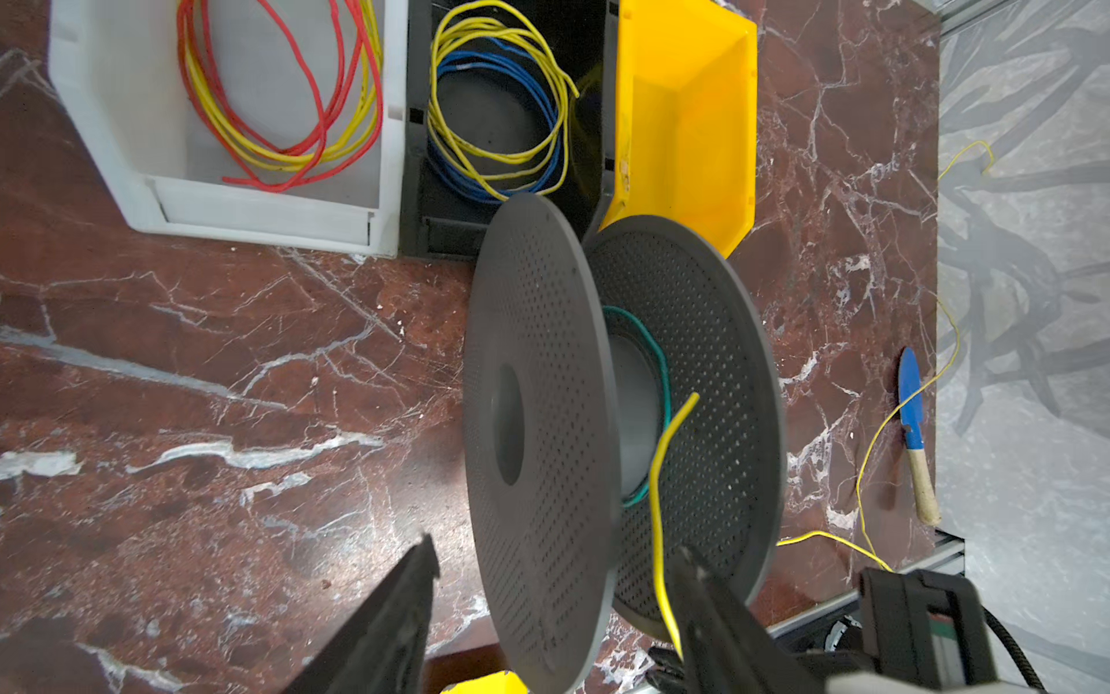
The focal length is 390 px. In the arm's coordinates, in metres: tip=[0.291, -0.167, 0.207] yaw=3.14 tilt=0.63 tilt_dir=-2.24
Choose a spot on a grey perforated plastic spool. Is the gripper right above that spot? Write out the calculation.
Grey perforated plastic spool: at (522, 480)
Where the gripper would land: (432, 428)
Offset right in the image ≈ 0.018 m
Offset up in the image ≈ 0.000 m
Image right, in the arm's axes = (cos(yaw), sin(yaw)) = (cos(3.14), sin(3.14)) = (-1.000, 0.002)
Image up, in the arm's axes = (-sin(yaw), cos(yaw)) = (-0.002, -1.000)
Move = offset right × image right + offset up × image up = 0.018 × (-1.000, 0.002) + 0.000 × (-0.002, -1.000) = (-0.018, 0.000) m
New position = tip + move = (0.291, -0.167) + (-0.018, 0.000) = (0.273, -0.167) m
Length of the move = √((-0.018)² + 0.000²) = 0.018 m
Lined up (within 0.02 m)? 0.018 < 0.02, so yes
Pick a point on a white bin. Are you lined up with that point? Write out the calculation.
White bin: at (159, 157)
Where the gripper would land: (432, 428)
Offset right in the image ≈ -0.133 m
Offset up in the image ≈ 0.141 m
Image right, in the arm's axes = (cos(yaw), sin(yaw)) = (cos(3.14), sin(3.14)) = (-1.000, 0.002)
Image up, in the arm's axes = (-sin(yaw), cos(yaw)) = (-0.002, -1.000)
Move = offset right × image right + offset up × image up = -0.133 × (-1.000, 0.002) + 0.141 × (-0.002, -1.000) = (0.133, -0.141) m
New position = tip + move = (0.291, -0.167) + (0.133, -0.141) = (0.424, -0.308) m
Length of the move = √(0.133² + (-0.141)²) = 0.194 m
Lined up (within 0.02 m)? 0.194 ≥ 0.02, so no
